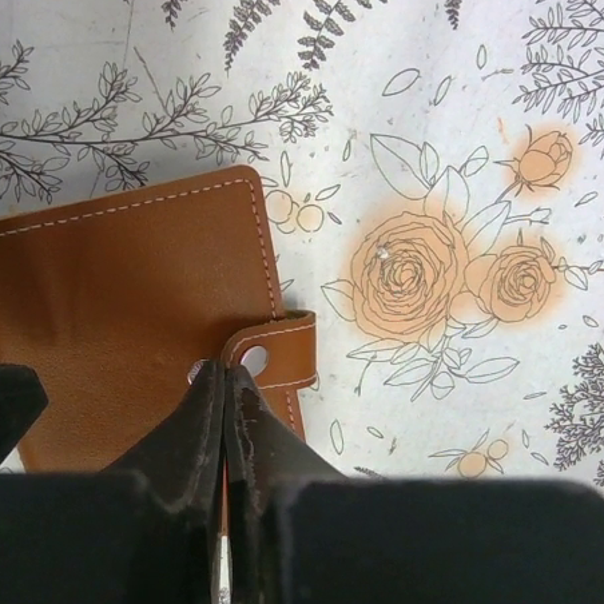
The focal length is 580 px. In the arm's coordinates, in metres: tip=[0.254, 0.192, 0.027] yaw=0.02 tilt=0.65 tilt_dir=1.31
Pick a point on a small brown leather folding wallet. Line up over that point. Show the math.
Small brown leather folding wallet: pixel (126, 290)
Going straight down, the gripper lands at: (209, 348)
Error right in the picture ≈ -0.024 m
Error up in the picture ≈ 0.022 m
Picture right, in the arm's axes = (cos(yaw), sin(yaw)) = (cos(0.02), sin(0.02)) = (1.000, 0.020)
Picture up, in the arm's axes = (-sin(yaw), cos(yaw)) = (-0.020, 1.000)
Move = error right · picture right + error up · picture up = -0.024 · (1.000, 0.020) + 0.022 · (-0.020, 1.000) = (-0.024, 0.022) m
New position = tip + move = (0.254, 0.192) + (-0.024, 0.022) = (0.230, 0.214) m
Length of the move = √((-0.024)² + 0.022²) = 0.033 m
Lined up before moving (within 0.02 m)? 0.033 ≥ 0.02, so no
